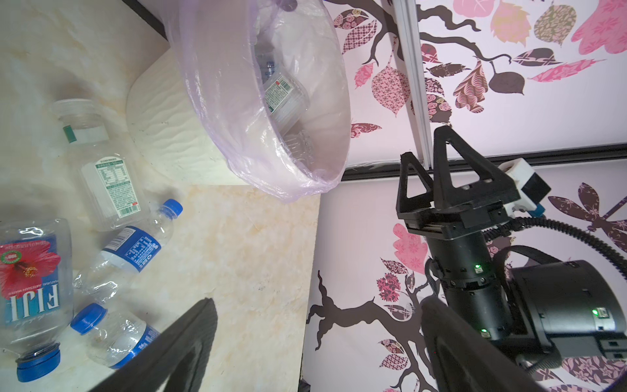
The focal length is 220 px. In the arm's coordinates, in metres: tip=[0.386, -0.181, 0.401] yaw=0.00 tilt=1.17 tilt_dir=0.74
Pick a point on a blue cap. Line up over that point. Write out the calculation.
Blue cap: at (90, 316)
Going straight down, the gripper lands at: (61, 265)
Error right in the picture ≈ 0.039 m
Error up in the picture ≈ -0.064 m
Picture right, in the arm's axes = (cos(yaw), sin(yaw)) = (cos(0.00), sin(0.00)) = (1.000, 0.000)
Picture up, in the arm's axes = (-sin(yaw), cos(yaw)) = (0.000, 1.000)
Move = error right × picture right + error up × picture up = 0.039 × (1.000, 0.000) + (-0.064) × (0.000, 1.000) = (0.039, -0.064) m
New position = tip + move = (0.386, -0.181) + (0.039, -0.064) = (0.425, -0.245) m
Length of the move = √(0.039² + (-0.064)²) = 0.075 m
Lined up already (within 0.02 m)? 0.075 ≥ 0.02, so no
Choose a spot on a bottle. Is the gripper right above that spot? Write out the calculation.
Bottle: at (112, 193)
Going straight down, the gripper lands at: (61, 265)
Error right in the picture ≈ 0.029 m
Error up in the picture ≈ 0.083 m
Picture right, in the arm's axes = (cos(yaw), sin(yaw)) = (cos(0.00), sin(0.00)) = (1.000, 0.000)
Picture up, in the arm's axes = (-sin(yaw), cos(yaw)) = (0.000, 1.000)
Move = error right × picture right + error up × picture up = 0.029 × (1.000, 0.000) + 0.083 × (0.000, 1.000) = (0.029, 0.083) m
New position = tip + move = (0.386, -0.181) + (0.029, 0.083) = (0.415, -0.098) m
Length of the move = √(0.029² + 0.083²) = 0.088 m
Lined up (within 0.02 m)? 0.088 ≥ 0.02, so no
